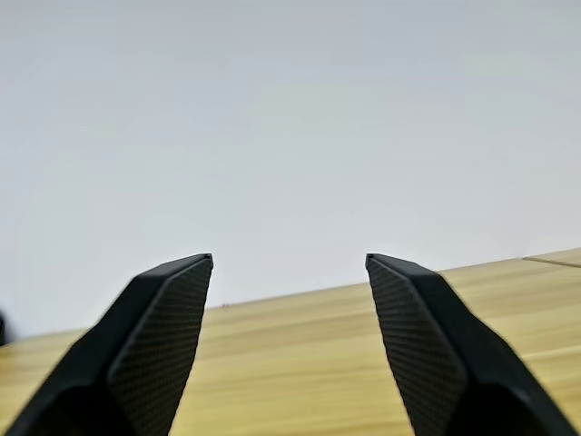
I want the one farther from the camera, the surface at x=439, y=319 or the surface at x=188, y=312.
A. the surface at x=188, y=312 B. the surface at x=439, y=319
A
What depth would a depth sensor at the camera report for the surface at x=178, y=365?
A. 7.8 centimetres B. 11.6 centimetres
A
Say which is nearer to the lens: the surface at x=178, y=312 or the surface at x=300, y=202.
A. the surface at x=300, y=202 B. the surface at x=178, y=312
B
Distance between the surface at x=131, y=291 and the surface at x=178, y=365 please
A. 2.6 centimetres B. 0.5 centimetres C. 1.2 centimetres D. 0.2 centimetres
A
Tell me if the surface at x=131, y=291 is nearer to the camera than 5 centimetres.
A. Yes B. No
B
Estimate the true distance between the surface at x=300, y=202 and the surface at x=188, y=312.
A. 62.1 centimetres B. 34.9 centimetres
A
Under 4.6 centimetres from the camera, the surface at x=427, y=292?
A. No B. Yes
A
